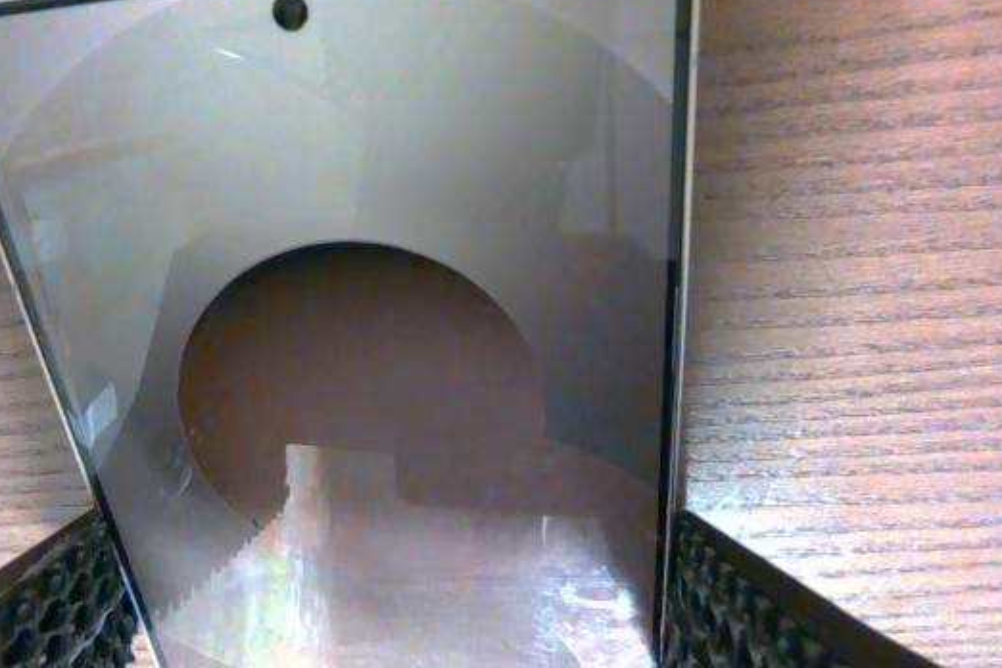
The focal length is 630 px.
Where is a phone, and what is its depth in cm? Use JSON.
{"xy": [334, 185], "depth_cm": 7.1}
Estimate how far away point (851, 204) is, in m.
0.075
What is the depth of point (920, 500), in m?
0.091
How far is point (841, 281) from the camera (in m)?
0.079
